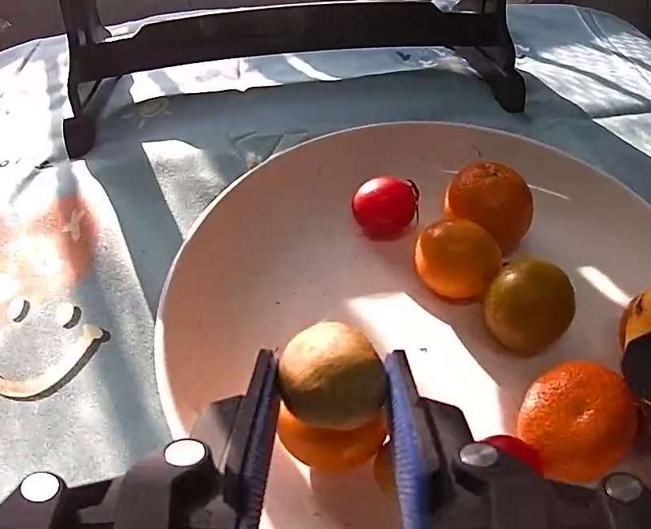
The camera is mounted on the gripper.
Is the white oval plate at column 236, row 291 more in the foreground than the spot at column 130, row 91? yes
Is the spot at column 626, row 284 more in the foreground than the spot at column 493, row 28? yes
Is the spot at column 236, row 400 more in the foreground than the spot at column 571, row 437? yes
Is the spot at column 575, row 77 more in the foreground than the spot at column 247, row 5? yes
What's the spatial distance between the white oval plate at column 236, row 291 and the spot at column 130, row 91 (centimeters)? No need to be exact. 27 cm
